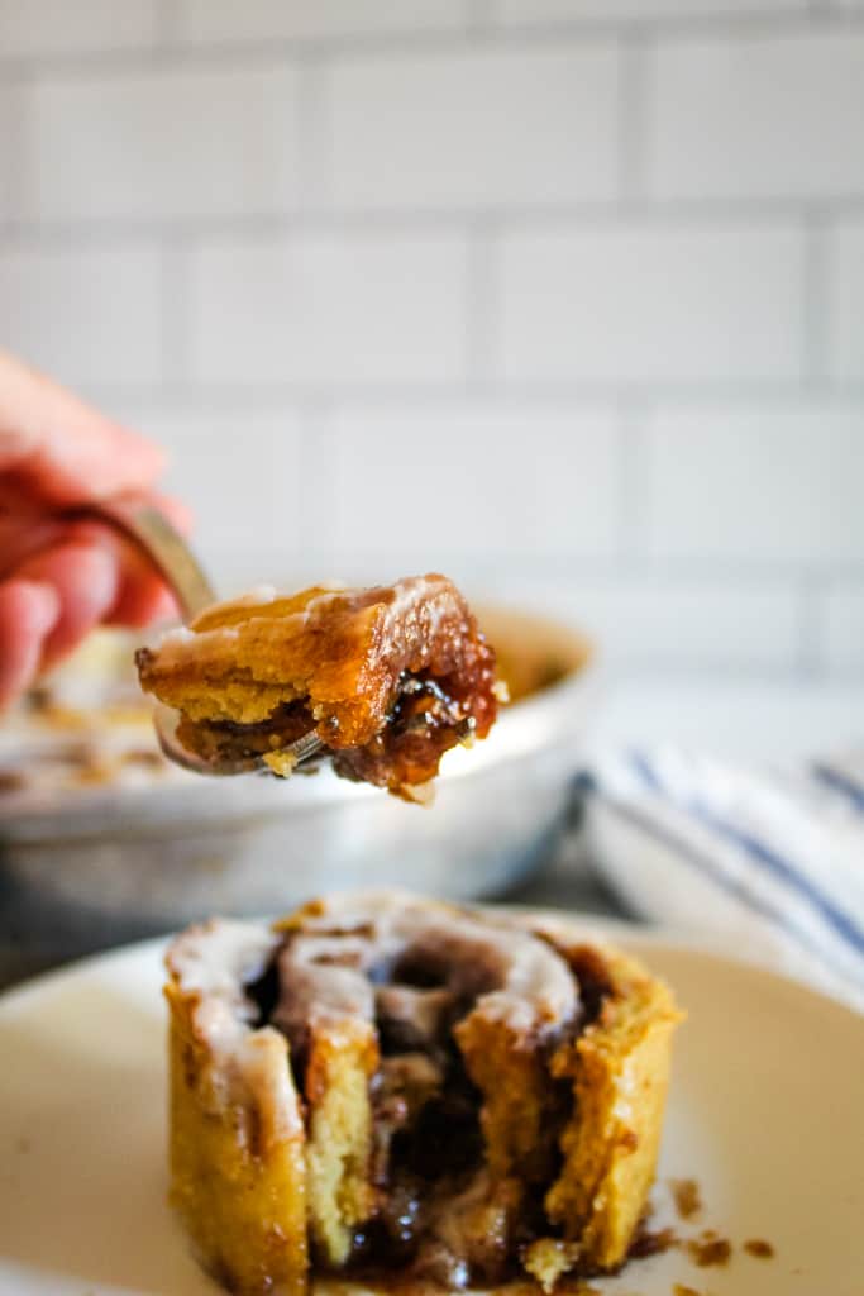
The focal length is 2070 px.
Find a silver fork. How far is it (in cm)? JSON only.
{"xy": [191, 604], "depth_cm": 31.0}
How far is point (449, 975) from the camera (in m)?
0.28
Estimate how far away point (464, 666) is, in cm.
25.8
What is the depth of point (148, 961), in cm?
31.5
